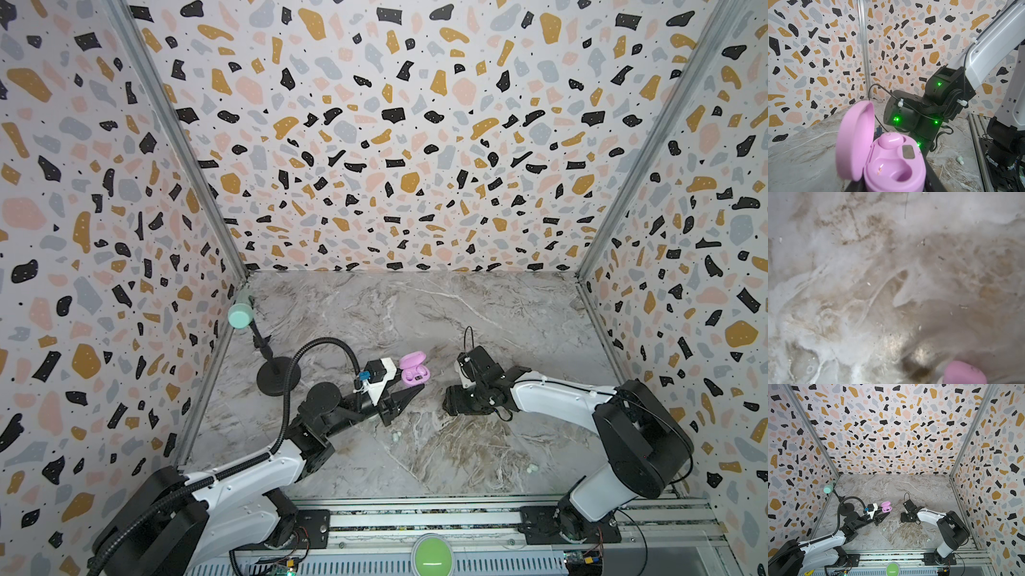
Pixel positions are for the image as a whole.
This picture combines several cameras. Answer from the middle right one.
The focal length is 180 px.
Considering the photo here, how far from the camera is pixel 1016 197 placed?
0.072 metres

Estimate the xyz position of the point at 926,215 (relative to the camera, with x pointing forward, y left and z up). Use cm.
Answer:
(9.2, -1.6, 3.5)

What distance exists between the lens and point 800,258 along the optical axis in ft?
0.450

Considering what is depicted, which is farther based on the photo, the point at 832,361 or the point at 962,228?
the point at 832,361

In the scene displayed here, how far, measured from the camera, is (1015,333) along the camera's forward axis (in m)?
0.078

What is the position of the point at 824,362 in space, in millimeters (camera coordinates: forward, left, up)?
(140, 51, -52)

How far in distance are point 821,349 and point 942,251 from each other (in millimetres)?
110

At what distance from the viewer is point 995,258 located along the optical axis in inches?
3.09

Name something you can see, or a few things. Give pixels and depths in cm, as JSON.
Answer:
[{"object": "table", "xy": [951, 221], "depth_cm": 8.7}, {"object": "loose pink bud", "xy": [964, 379], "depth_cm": 8.4}]

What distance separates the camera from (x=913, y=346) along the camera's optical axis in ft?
0.343

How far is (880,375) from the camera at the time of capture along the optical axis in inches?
4.64

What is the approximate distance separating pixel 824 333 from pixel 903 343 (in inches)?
2.44

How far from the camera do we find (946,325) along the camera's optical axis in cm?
9.3

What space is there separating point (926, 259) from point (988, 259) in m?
0.032

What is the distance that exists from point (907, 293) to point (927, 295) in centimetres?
1.2

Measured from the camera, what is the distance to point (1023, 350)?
0.076m

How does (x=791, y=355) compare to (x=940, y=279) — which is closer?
(x=940, y=279)

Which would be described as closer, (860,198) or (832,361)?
(860,198)
